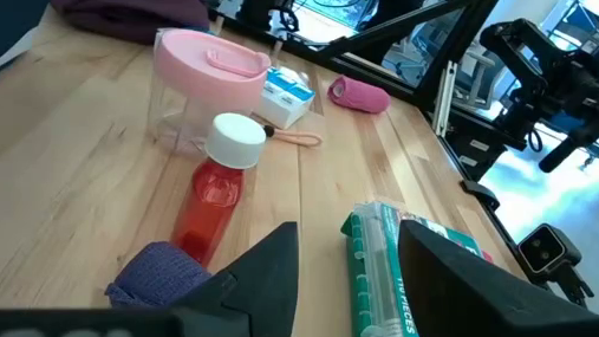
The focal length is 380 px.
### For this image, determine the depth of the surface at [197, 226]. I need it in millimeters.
The depth is 235 mm.

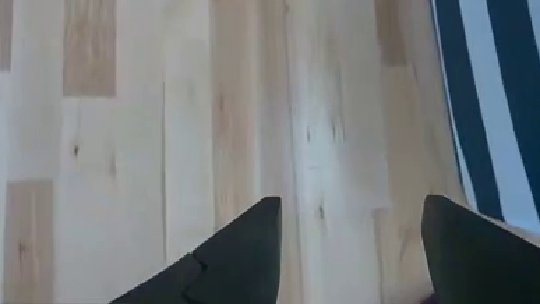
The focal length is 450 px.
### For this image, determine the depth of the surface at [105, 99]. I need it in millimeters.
The depth is 433 mm.

